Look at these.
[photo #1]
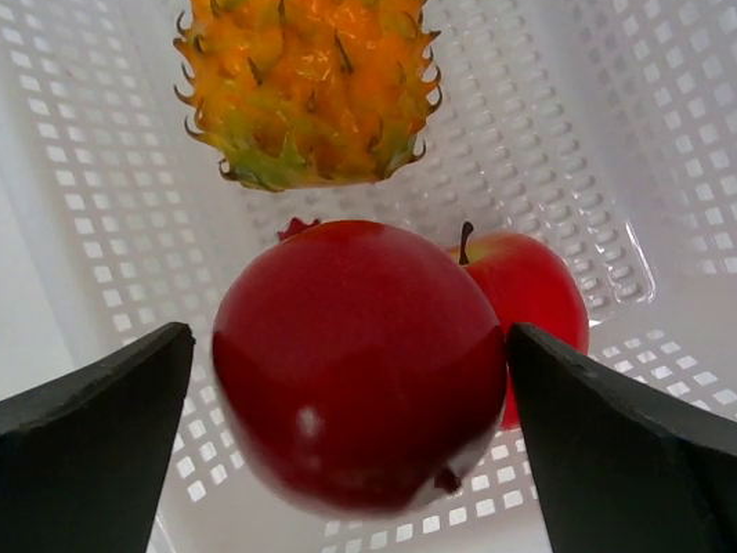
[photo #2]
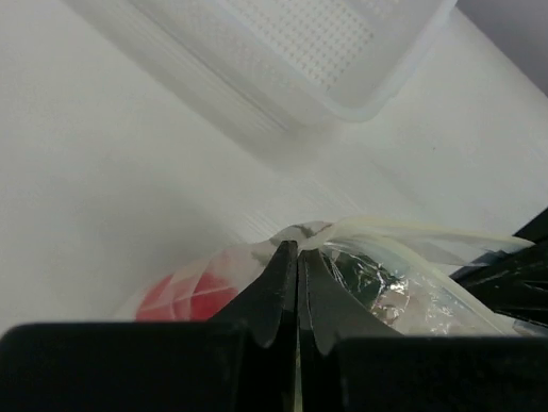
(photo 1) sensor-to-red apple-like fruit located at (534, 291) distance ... 20 centimeters
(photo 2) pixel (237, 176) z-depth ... 43 centimeters
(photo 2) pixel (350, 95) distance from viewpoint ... 50 centimeters
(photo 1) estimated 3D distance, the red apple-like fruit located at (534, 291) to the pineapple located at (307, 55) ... 12 centimeters
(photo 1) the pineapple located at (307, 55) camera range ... 18 centimeters
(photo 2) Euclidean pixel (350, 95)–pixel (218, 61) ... 16 centimeters
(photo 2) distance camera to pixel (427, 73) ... 55 centimeters
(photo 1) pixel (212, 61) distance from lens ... 19 centimeters
